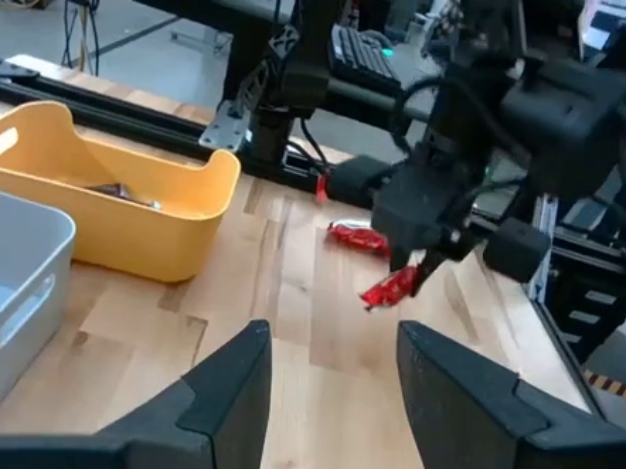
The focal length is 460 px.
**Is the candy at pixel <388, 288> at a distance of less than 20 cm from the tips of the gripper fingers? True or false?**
False

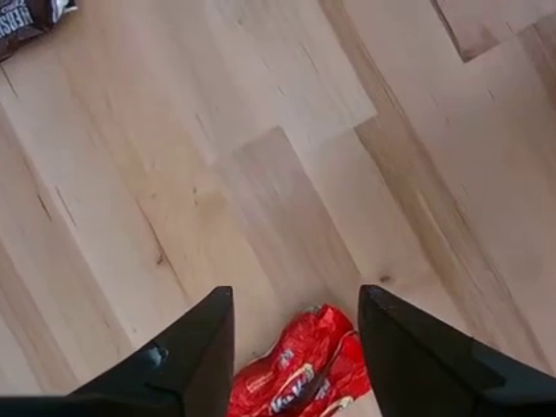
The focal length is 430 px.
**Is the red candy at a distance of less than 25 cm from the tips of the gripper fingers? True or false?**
True

